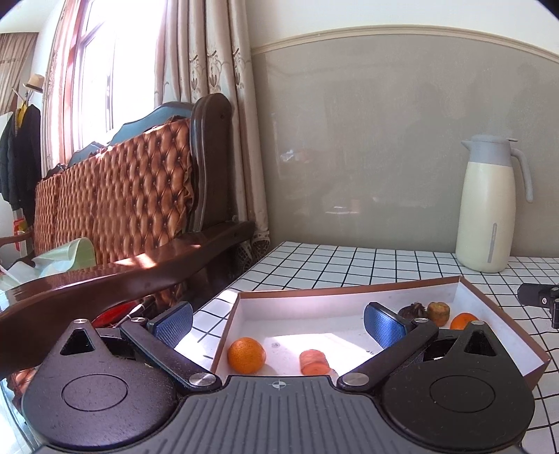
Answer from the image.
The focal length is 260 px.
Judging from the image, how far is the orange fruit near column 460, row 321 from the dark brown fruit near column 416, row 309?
Just about 2.4 inches.

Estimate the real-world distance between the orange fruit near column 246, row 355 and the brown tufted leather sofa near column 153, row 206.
It comes to 19.6 inches.

